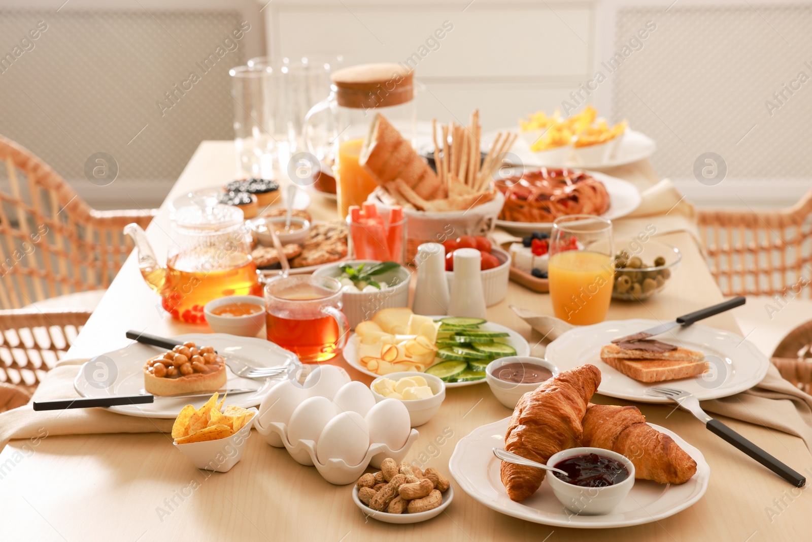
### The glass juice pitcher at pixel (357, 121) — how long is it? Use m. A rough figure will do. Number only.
0.3

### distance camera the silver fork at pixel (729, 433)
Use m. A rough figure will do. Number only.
1.3

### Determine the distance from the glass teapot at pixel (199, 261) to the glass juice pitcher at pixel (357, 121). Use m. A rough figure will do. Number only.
0.5

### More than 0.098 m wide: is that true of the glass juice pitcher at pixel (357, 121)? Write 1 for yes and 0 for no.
1

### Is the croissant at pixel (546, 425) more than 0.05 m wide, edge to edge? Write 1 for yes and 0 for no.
1

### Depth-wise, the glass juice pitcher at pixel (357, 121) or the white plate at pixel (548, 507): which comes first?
white plate

